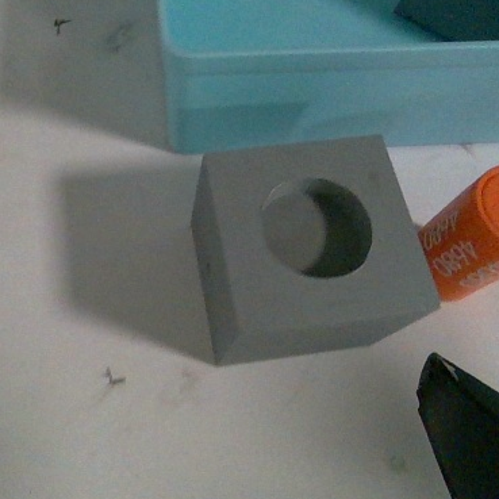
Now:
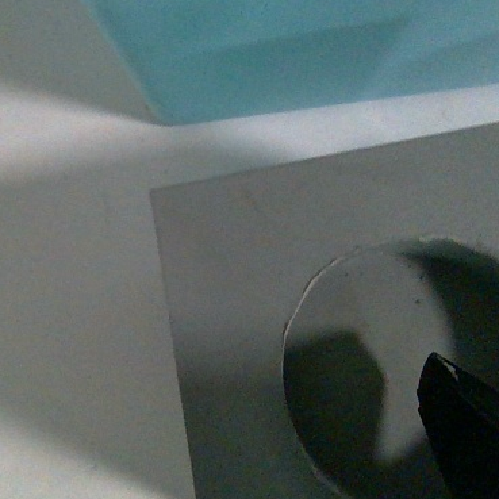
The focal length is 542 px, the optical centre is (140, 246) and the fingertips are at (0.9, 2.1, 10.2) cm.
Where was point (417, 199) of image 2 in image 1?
[311, 163]
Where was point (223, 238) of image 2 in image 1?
[236, 171]
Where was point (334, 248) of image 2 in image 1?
[280, 177]
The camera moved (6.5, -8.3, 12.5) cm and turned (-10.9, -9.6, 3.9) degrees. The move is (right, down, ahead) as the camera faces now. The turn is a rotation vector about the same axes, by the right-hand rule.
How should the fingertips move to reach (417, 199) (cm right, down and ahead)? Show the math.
In image 1: (311, 163)
Lens distortion: small
Corrected for the turn = (311, 163) rotated by (10.9, 9.6, -3.9) degrees = (420, 26)
Disparity in y = 26 − 199 = -173 px
Pixels from centre = 26 − 246 = -220 px
Depth = (focal length × move down − pixels from centre × move ahead) ÷ disparity = (542 × (-8.3) − (-220) × 12.5) ÷ (-173) = (-4498.6 − (-2750)) ÷ (-173) = -1748.6 ÷ (-173) = 10.1 cm
Right of the camera = (x − centre x) × depth ÷ focal length = (417 − 140) × 10.1 ÷ 542 = 5.2 cm
Down from the camera = (y − centre y) × depth ÷ focal length = (199 − 246) × 10.1 ÷ 542 = -0.9 cm
Offset = (right, down, depth) − fingertips = (5.2, -0.9, 10.1) − (0.9, 2.1, 10.2) = (4.3, -3.0, -0.1) cm
Would the fingertips close on that exact spot? no
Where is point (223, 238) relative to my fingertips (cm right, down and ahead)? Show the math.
In image 1: (236, 171)
Lens distortion: small
Corrected for the turn = (236, 171) rotated by (10.9, 9.6, -3.9) degrees = (331, 45)
Disparity in y = 45 − 238 = -193 px
Pixels from centre = 45 − 246 = -201 px
Depth = (focal length × move down − pixels from centre × move ahead) ÷ disparity = (542 × (-8.3) − (-201) × 12.5) ÷ (-193) = (-4498.6 − (-2512.5)) ÷ (-193) = -1986.1 ÷ (-193) = 10.3 cm
Right of the camera = (x − centre x) × depth ÷ focal length = (223 − 140) × 10.3 ÷ 542 = 1.6 cm
Down from the camera = (y − centre y) × depth ÷ focal length = (238 − 246) × 10.3 ÷ 542 = -0.2 cm
Offset = (right, down, depth) − fingertips = (1.6, -0.2, 10.3) − (0.9, 2.1, 10.2) = (0.7, -2.3, 0.1) cm
Would the fingertips close on that exact spot? no
